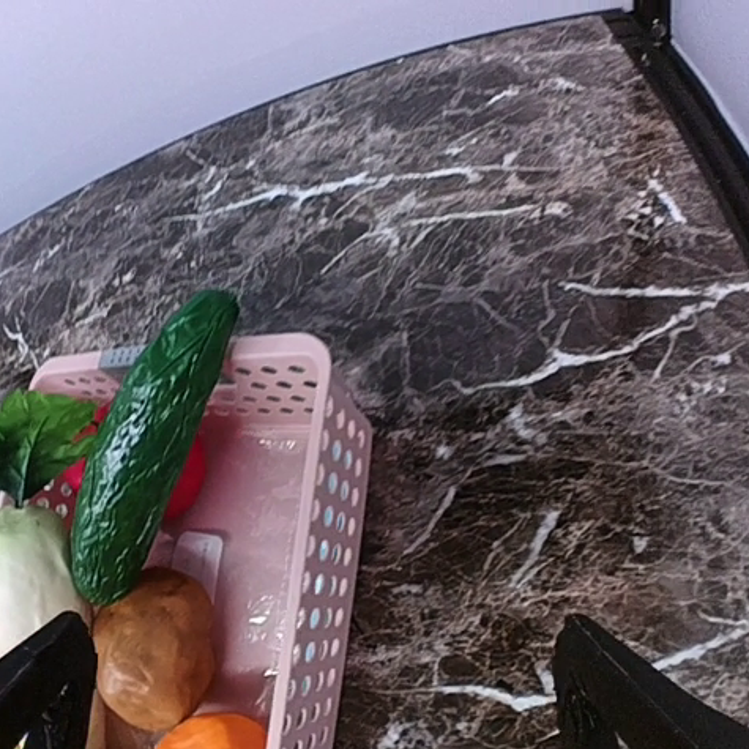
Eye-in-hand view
width of the dark green vegetable at pixel [150, 426]? In centimeters, please. Roughly is fine.
Answer: Around 4 centimetres, I'd say.
Quick check: how far is the potato at pixel [153, 634] from the orange fruit at pixel [205, 734]? In centimeters, please. Roughly is fine.
Answer: 6 centimetres
